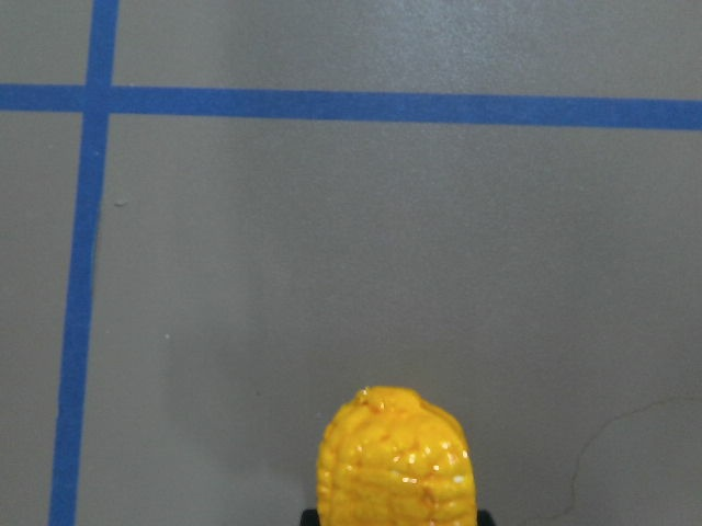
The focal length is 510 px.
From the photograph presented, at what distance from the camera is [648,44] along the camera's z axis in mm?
170

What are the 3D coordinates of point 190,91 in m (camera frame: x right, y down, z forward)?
(-0.058, -0.061, 0.182)

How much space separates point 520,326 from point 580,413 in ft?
0.11

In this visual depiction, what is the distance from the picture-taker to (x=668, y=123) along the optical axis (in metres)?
0.17

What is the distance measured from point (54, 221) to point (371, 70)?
5.01 inches

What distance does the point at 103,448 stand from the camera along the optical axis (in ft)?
0.59

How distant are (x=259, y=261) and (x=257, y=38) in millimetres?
80

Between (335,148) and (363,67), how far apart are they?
3.0 centimetres

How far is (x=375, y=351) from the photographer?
173 millimetres

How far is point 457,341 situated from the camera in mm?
171

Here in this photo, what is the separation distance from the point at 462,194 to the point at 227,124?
0.09m

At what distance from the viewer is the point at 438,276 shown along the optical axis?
173 mm

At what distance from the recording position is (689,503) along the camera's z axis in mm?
163

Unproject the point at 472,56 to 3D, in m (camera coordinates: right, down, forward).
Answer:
(0.042, -0.071, 0.175)

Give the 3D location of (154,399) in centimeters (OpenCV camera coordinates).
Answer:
(-7.0, 4.9, 17.9)

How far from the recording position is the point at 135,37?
18.5 cm

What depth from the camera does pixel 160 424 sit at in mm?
178

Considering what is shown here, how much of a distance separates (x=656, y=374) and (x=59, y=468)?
0.21 meters
